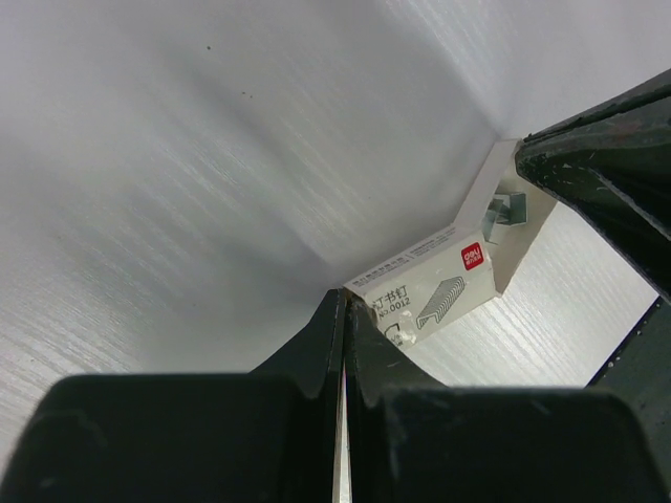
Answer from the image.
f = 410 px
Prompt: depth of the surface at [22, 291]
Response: 4.6 in.

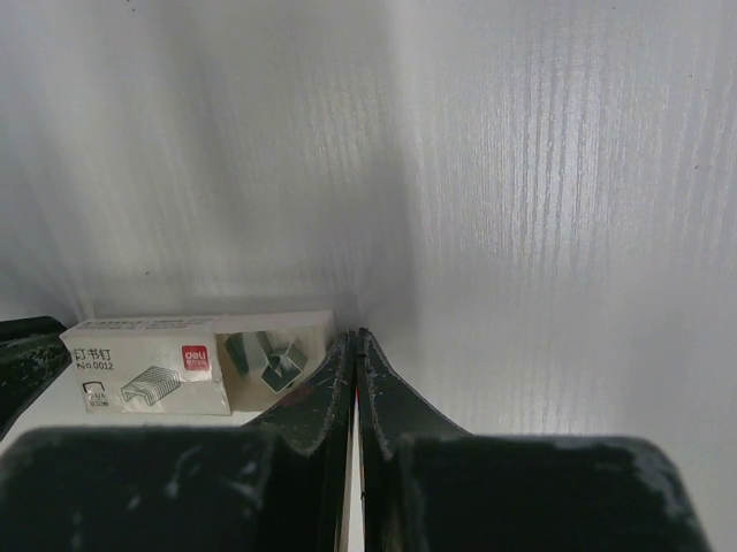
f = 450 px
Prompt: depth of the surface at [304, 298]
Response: 5.8 in.

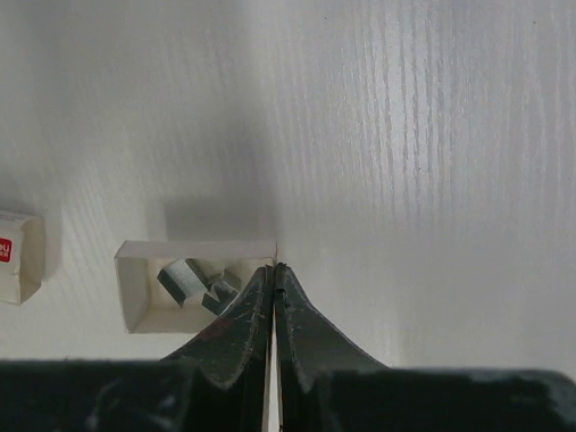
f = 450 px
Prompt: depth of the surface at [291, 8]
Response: 5.7 in.

